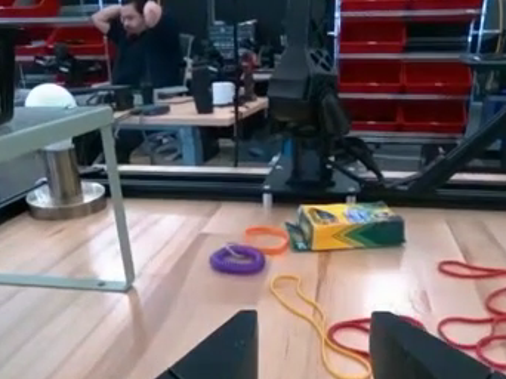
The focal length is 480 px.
Q1. Give the depth of the box located at <336, 227> relative to the camera.
a) 47.9 cm
b) 23.1 cm
A1. a

